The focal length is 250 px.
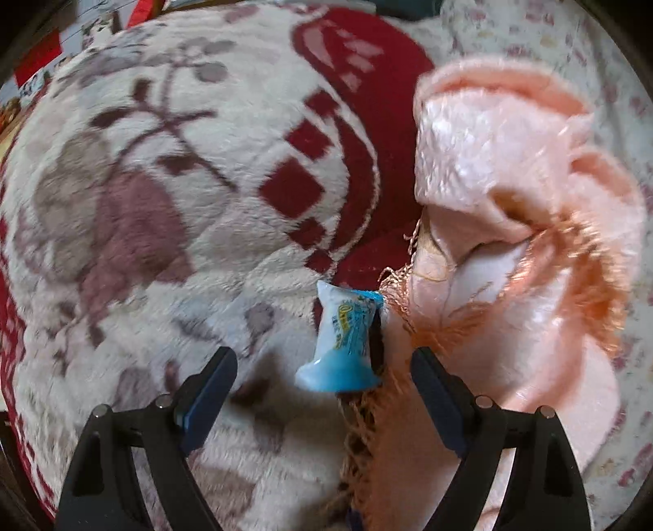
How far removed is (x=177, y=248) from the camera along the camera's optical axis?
0.139 metres

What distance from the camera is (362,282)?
18.7cm

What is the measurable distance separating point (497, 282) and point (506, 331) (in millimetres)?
31

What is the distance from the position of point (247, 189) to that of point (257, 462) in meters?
0.160

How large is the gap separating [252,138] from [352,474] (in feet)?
0.686

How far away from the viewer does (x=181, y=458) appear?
0.046m

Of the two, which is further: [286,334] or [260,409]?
[286,334]

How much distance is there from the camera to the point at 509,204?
0.089 m

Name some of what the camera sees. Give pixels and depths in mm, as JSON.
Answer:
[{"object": "blue snack packet", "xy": [345, 339], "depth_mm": 130}, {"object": "peach cloth", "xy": [510, 229], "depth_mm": 96}]

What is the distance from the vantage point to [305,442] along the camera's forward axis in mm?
129

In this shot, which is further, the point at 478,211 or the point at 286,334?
the point at 286,334

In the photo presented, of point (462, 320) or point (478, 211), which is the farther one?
point (462, 320)

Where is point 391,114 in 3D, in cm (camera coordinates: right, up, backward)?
(4.5, 11.0, -13.5)

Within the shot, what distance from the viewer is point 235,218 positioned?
0.453 ft

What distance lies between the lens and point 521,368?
92 mm

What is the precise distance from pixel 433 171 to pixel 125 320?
0.208m

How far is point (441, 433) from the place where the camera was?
0.234 feet

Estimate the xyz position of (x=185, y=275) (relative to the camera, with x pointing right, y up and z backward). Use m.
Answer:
(-0.093, 0.005, -0.151)
